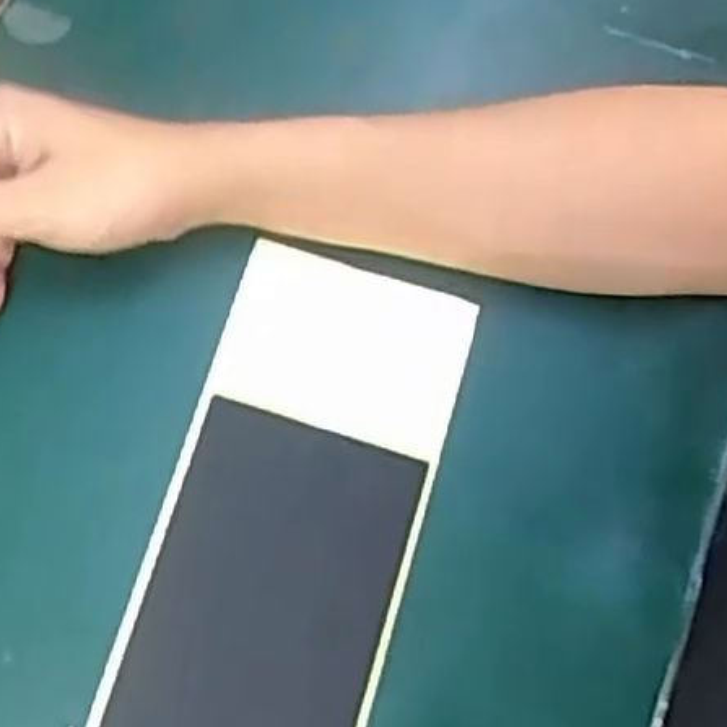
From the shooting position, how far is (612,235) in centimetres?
46.6

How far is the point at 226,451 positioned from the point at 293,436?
0.098 ft

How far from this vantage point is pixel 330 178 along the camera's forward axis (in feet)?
1.53

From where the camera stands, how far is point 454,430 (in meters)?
0.51

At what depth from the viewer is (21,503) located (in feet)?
1.64

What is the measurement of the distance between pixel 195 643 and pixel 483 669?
0.404 feet

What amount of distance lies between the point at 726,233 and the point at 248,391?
21.9 centimetres

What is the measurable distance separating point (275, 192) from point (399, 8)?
14.4 centimetres

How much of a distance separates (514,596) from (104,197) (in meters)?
0.24

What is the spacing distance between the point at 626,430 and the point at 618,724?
0.12m

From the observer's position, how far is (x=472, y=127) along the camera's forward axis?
1.567 ft

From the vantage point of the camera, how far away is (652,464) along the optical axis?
0.51 meters

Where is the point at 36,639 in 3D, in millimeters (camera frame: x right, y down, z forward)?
(-141, 118, 492)

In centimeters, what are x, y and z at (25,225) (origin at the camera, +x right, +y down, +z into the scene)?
(-13.9, -5.7, 45.0)

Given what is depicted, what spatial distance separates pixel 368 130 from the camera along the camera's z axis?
47.0 cm

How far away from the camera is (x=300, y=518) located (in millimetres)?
498

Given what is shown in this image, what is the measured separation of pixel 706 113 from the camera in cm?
46.5

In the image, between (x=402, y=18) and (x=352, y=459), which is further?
(x=402, y=18)

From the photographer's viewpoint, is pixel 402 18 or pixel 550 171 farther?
pixel 402 18

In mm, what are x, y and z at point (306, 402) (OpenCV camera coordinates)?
(-27, 17, 522)
